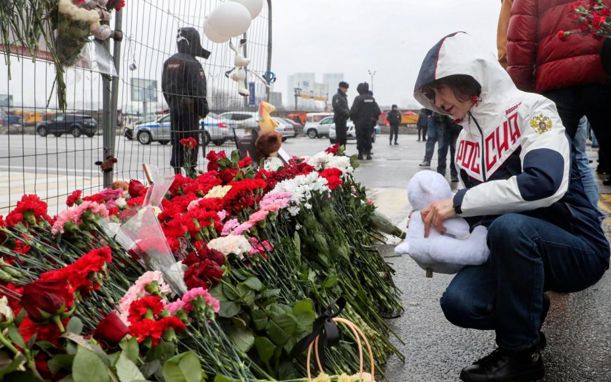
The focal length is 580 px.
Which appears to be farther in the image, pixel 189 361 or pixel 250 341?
pixel 250 341

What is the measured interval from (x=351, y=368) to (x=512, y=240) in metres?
0.75

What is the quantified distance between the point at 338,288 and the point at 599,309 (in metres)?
1.60

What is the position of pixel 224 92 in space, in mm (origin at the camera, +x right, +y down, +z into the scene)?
(-726, -885, 5205)

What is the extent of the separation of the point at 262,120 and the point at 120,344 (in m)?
4.74

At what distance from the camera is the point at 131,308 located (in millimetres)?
1391

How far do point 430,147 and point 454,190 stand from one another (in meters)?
3.24

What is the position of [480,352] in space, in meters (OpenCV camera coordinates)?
(0.79, 0.72, 2.59)

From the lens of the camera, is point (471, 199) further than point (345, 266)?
No

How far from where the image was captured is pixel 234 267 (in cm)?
200

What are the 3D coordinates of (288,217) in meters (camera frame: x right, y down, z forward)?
(-0.07, 0.11, 2.51)

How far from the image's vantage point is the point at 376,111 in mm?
13651

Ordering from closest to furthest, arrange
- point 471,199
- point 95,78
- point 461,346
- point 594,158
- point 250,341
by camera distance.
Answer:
1. point 250,341
2. point 471,199
3. point 461,346
4. point 95,78
5. point 594,158

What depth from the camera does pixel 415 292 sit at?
11.2ft

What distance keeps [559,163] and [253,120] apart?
484cm

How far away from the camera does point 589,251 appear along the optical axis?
221cm

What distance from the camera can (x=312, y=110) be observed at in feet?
205

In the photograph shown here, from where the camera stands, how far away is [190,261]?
1759 millimetres

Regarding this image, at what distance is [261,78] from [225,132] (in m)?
0.74

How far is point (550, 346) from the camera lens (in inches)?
103

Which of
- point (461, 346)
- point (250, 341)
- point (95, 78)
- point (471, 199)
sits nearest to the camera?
point (250, 341)

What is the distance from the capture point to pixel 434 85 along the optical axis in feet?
7.88

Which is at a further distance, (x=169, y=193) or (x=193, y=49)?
(x=193, y=49)
